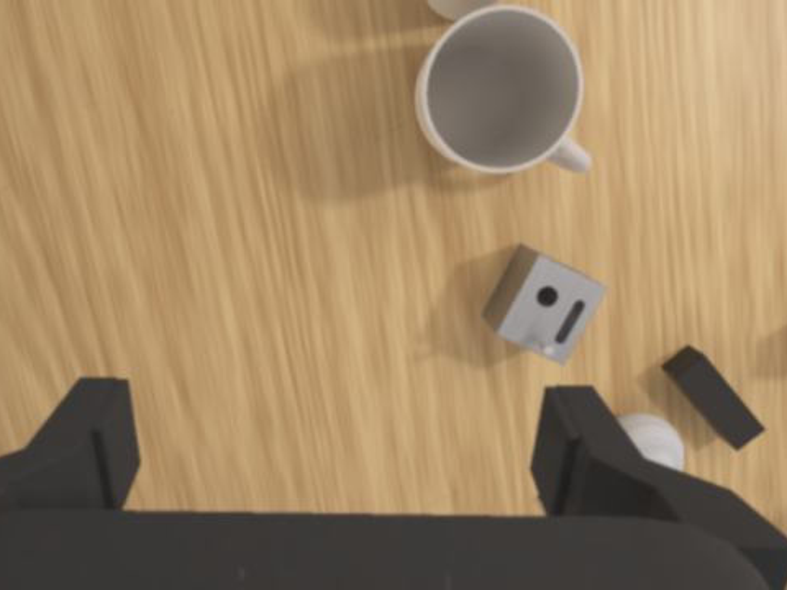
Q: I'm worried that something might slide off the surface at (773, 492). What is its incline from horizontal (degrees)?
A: 0 degrees.
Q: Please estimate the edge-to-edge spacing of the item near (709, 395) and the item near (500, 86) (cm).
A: 17.1 cm.
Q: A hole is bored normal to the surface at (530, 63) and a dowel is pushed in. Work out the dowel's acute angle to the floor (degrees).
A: 7 degrees.
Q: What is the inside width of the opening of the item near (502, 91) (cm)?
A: 8.4 cm.
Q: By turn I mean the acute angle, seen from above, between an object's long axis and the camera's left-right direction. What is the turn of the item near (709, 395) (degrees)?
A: 49 degrees.
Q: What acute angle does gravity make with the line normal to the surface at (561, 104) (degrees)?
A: 89 degrees.
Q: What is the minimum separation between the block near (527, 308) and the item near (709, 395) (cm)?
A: 8.9 cm.
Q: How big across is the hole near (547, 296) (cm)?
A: 1.4 cm.
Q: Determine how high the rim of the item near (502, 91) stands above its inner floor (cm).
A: 9.2 cm.
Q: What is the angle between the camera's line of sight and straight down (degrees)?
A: 14 degrees.
